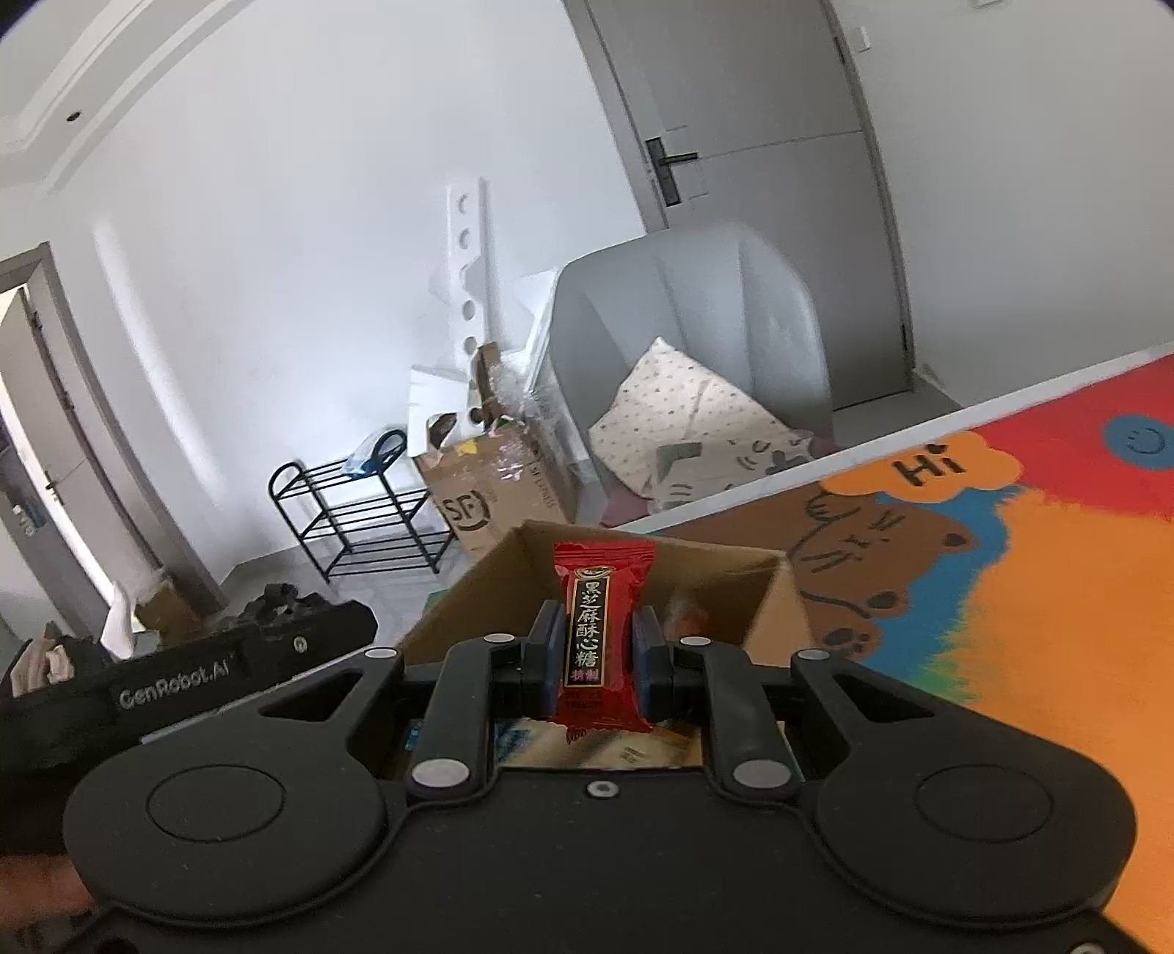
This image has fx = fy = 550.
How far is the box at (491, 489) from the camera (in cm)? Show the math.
Real size ≈ 42.6 cm
Opposite edges: (439, 510), (556, 463)
Size in the image = sqrt((556 - 439)^2 + (510 - 463)^2) = 126 px
Depth = focal length * real size / size in the image = 550 * 42.6 / 126 = 186.0 cm
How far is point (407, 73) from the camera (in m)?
1.350
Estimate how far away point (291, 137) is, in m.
1.422
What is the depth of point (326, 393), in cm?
190.2
